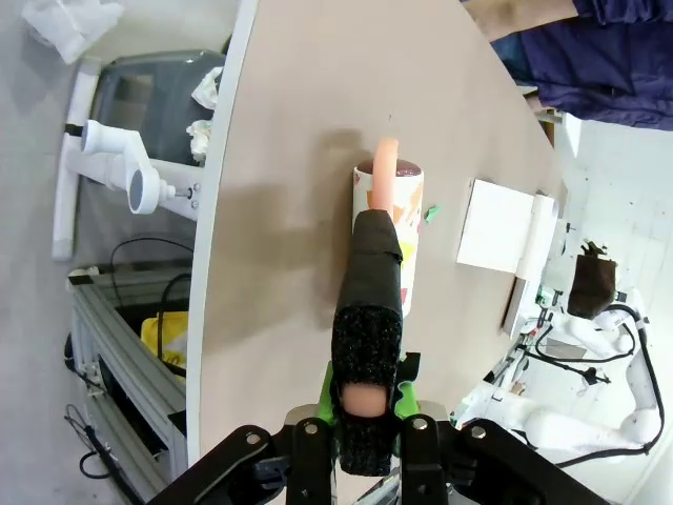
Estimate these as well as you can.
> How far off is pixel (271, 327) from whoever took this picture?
Around 229 mm
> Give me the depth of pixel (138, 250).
Around 942 mm
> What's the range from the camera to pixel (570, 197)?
Around 3363 mm
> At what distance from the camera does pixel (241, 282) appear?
Around 201 mm
